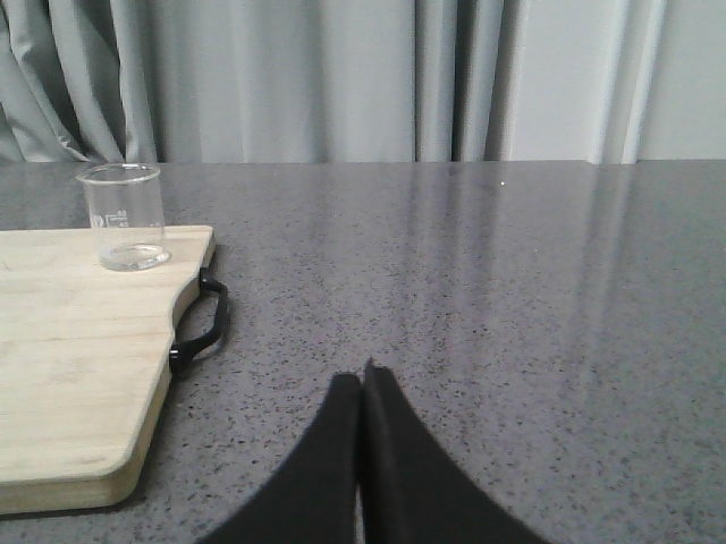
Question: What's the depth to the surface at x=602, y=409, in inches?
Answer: Around 10.5 inches.

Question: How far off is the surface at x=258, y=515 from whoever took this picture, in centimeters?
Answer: That's 6.7 centimeters.

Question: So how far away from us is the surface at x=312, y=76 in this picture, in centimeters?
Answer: 73.0 centimeters from the camera.

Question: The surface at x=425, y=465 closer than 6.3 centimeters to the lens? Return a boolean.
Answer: False

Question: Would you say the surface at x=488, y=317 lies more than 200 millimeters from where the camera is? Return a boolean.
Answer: True

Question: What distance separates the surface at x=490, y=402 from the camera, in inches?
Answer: Looks like 10.6 inches.

